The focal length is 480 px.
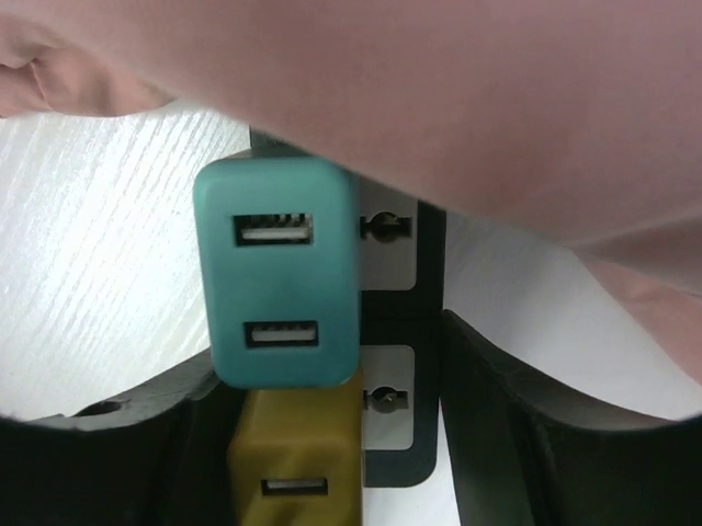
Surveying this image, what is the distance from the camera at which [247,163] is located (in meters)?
0.076

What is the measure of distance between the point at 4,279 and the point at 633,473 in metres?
0.186

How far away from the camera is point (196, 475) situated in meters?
0.080

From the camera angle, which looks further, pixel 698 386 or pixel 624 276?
pixel 698 386

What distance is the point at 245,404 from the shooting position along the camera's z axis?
97mm

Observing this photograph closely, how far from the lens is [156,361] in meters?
0.168

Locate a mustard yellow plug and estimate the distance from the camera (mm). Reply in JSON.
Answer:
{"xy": [295, 460], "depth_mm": 90}

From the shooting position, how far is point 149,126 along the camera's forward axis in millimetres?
146

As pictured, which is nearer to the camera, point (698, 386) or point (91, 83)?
point (91, 83)

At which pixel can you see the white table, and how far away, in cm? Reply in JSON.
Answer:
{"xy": [37, 253], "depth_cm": 15.8}

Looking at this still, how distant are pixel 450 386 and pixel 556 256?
0.064 m

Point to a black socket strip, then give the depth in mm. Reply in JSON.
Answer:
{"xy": [427, 274], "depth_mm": 118}

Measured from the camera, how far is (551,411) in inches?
2.76

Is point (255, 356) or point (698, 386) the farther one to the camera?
point (698, 386)

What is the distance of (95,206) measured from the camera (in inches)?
6.05

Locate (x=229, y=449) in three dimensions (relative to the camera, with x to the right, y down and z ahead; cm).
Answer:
(-2.3, 3.6, 9.0)

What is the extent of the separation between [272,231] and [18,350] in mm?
143

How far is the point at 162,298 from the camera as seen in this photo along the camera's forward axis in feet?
0.531

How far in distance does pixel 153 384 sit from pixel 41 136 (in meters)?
0.104

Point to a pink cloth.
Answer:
(552, 110)

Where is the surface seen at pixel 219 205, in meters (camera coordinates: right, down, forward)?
(-0.021, -0.009, 0.076)
